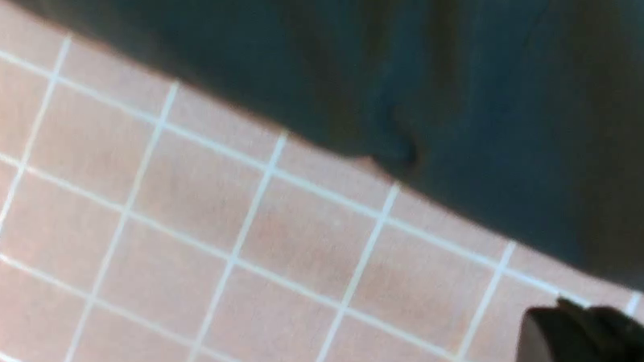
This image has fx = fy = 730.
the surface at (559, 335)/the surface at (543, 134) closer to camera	surface at (559, 335)
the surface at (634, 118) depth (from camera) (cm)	26.0
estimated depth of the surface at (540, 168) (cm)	26.7
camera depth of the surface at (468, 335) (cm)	27.9
